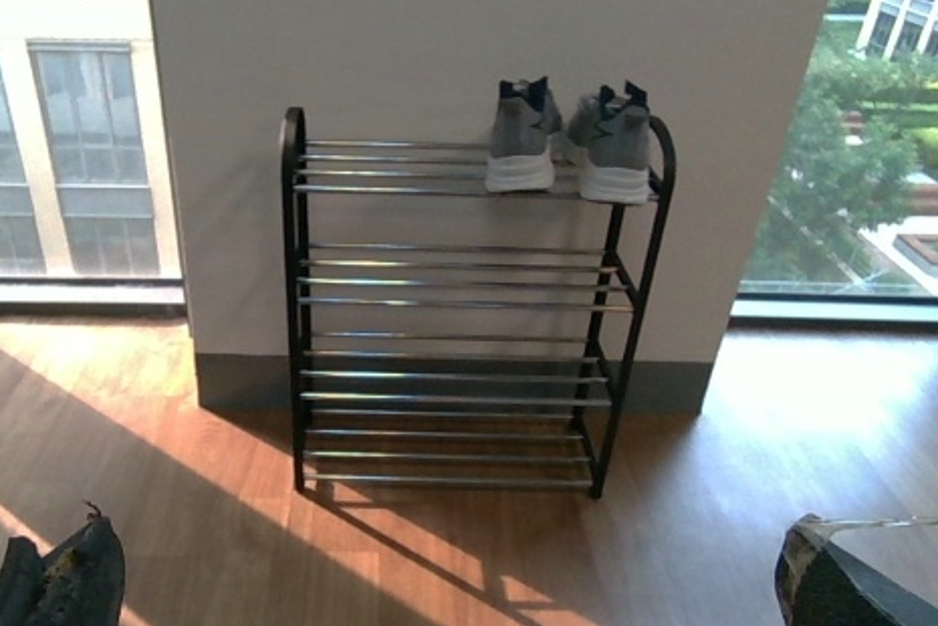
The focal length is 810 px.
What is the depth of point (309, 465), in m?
1.23
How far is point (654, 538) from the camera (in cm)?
111.4
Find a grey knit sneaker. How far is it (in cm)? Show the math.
Location: (525, 128)
Edges: (517, 191), (534, 81)
Span in pixels = √((534 − 517)² + (191 − 81)²) = 111 px
Physical span ≈ 12.9 cm
Distance from the camera = focal length × physical span ÷ span in pixels = 810 × 12.9 ÷ 111 = 94.1 cm
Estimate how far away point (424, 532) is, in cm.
112.1
